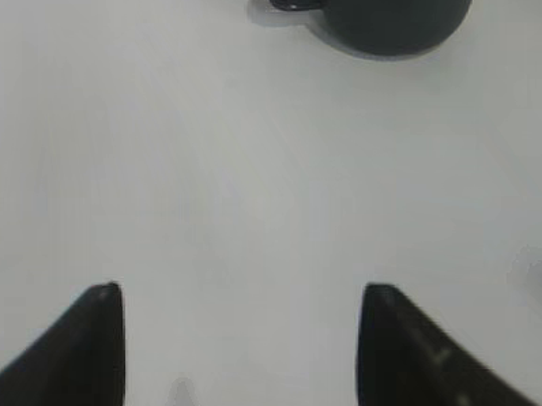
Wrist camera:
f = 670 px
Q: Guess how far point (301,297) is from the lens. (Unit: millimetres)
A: 313 mm
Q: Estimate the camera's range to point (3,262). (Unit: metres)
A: 0.325 m
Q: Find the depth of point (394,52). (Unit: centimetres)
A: 39.9 cm
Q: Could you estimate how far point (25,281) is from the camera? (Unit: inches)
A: 12.5 in
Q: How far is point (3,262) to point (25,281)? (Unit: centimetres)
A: 1.7 cm
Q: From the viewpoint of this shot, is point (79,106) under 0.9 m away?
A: Yep
